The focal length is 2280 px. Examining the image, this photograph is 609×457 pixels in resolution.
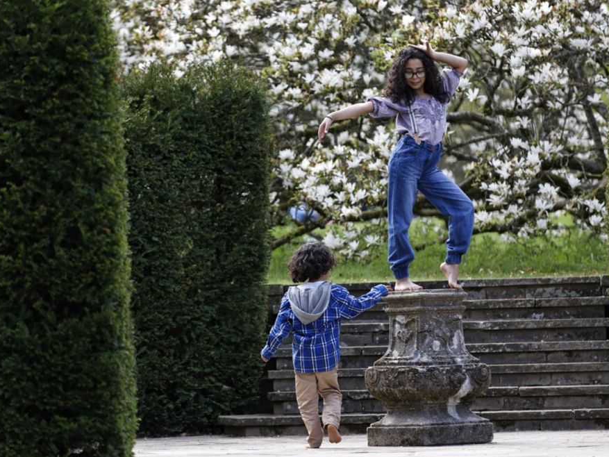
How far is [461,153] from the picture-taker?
28685mm

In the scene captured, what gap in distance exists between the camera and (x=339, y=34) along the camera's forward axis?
88.8 feet

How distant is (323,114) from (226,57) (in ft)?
4.54

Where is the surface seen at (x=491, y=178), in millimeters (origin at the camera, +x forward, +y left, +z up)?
(25765, -2114, 568)

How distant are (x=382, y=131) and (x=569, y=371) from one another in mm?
7375

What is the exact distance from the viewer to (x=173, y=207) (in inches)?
788

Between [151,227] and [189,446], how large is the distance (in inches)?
123

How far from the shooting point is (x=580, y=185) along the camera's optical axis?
1071 inches

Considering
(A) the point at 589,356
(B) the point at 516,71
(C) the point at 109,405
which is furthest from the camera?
(B) the point at 516,71

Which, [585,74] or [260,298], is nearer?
[260,298]

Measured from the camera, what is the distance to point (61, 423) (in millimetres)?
11056

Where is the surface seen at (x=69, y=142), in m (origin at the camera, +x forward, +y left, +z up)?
(11.37, 1.17, 0.43)

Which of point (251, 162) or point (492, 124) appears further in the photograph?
point (492, 124)

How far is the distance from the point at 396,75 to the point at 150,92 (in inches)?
174

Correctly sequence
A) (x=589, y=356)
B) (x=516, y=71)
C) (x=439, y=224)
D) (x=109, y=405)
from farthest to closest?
(x=439, y=224), (x=516, y=71), (x=589, y=356), (x=109, y=405)

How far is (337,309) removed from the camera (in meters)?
16.0

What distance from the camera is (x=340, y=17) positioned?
88.9ft

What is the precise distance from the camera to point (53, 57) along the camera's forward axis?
11.4 meters

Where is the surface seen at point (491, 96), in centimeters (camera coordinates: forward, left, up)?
(2662, -218, 153)

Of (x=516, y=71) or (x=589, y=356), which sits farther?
(x=516, y=71)

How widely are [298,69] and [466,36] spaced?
95.0 inches

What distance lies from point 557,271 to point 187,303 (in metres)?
6.43

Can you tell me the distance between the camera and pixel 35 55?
446 inches
